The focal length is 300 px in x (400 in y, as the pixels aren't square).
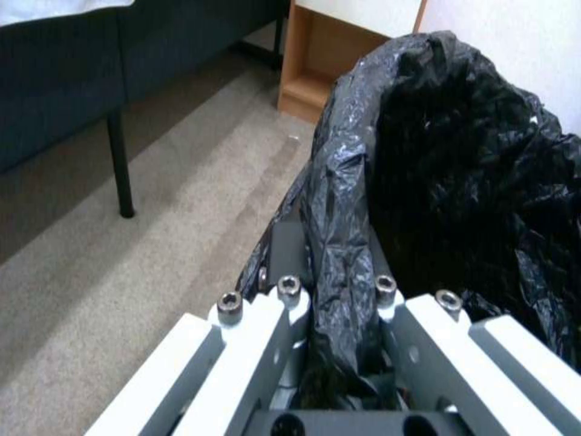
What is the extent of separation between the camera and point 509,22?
1.100 meters

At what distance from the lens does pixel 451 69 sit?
16.0 cm

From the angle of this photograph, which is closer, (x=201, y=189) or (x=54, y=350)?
(x=54, y=350)

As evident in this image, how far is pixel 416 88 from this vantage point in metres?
0.158

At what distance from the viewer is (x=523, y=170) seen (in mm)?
190

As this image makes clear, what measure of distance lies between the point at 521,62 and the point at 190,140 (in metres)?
1.252

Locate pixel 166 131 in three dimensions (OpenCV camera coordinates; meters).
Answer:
(-0.362, -0.186, 0.863)

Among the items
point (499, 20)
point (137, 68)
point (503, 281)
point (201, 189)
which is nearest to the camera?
point (503, 281)

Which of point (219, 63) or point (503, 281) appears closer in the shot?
point (503, 281)

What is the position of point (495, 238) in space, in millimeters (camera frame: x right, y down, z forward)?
(148, 12, 210)

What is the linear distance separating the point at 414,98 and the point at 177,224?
0.573m

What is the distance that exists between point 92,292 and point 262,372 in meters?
0.543

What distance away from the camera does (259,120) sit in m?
1.019

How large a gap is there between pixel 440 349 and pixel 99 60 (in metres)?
0.526

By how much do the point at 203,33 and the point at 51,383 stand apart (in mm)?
580

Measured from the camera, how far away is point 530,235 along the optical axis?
0.201 metres

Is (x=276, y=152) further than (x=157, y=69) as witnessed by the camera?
Yes

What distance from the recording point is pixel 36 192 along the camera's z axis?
2.014 ft

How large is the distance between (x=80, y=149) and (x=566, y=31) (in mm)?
1604

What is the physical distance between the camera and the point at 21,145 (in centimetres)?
36.0

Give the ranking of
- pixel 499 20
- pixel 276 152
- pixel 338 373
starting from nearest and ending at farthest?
pixel 338 373 < pixel 276 152 < pixel 499 20

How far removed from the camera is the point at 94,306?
48.2cm

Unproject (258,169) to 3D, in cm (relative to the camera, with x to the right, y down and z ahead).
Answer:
(-9.0, -9.8, 82.8)
